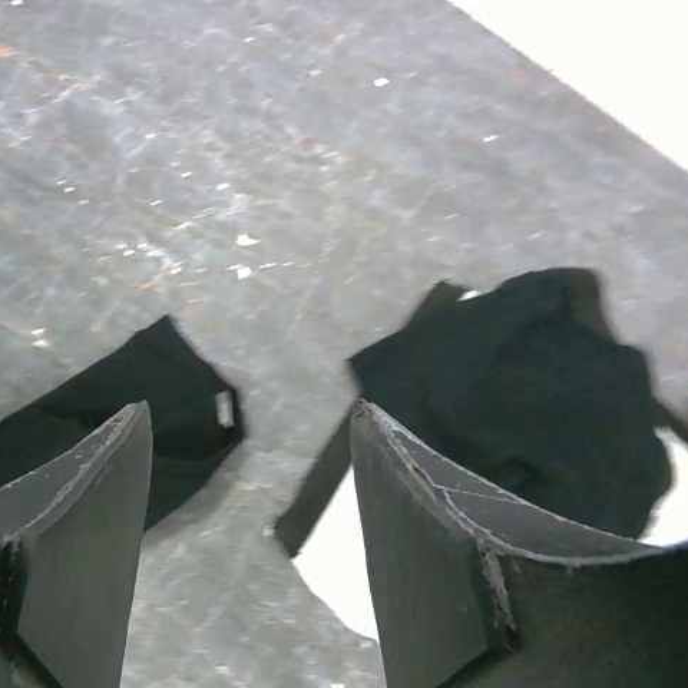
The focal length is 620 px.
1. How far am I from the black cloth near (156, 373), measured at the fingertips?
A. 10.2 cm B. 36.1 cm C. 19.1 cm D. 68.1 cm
C. 19.1 cm
